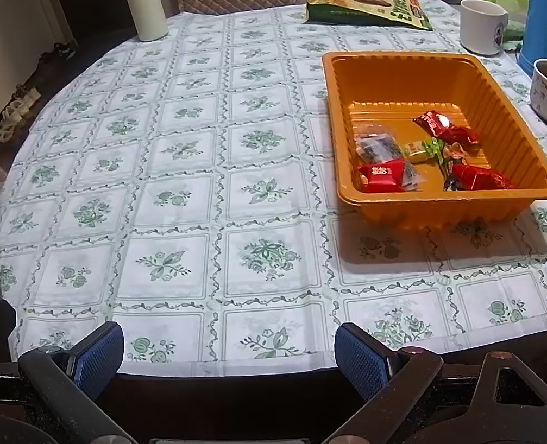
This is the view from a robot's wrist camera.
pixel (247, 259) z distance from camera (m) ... 0.37
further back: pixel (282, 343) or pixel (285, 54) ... pixel (285, 54)
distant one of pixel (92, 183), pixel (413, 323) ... pixel (92, 183)
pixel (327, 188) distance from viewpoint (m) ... 0.41
